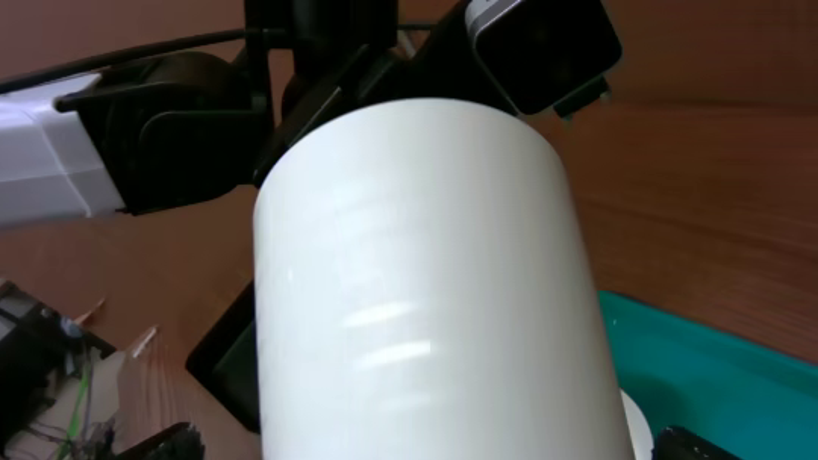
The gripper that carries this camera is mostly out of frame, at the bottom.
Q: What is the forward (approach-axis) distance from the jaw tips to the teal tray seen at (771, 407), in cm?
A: 18.2 centimeters
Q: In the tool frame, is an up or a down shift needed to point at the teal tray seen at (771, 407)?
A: down
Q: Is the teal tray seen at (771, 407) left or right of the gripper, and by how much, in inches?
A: 8.9 inches to the right
